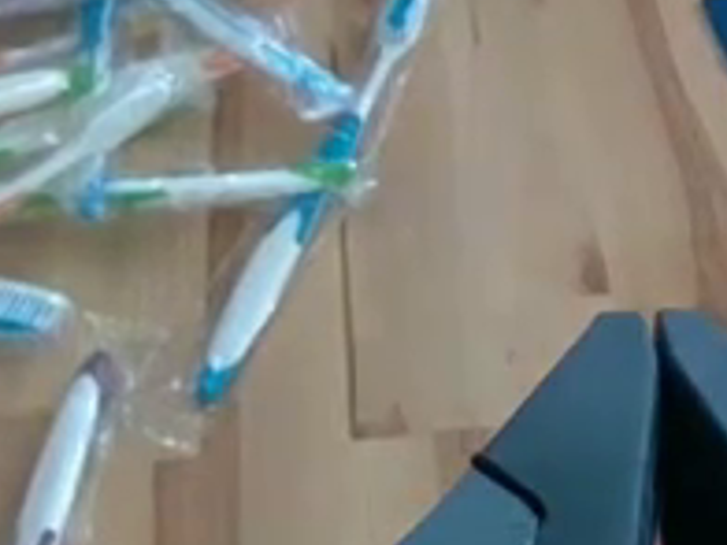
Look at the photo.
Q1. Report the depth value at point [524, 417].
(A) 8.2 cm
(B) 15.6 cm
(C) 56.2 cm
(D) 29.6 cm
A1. (A)

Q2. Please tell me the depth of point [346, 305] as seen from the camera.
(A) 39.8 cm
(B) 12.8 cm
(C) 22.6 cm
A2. (A)

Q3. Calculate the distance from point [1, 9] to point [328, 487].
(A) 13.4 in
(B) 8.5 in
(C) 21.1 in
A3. (B)

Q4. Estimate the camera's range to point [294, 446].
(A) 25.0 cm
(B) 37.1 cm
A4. (B)

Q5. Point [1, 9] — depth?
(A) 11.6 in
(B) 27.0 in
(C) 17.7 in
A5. (C)

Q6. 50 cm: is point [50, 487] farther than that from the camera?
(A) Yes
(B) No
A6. (B)

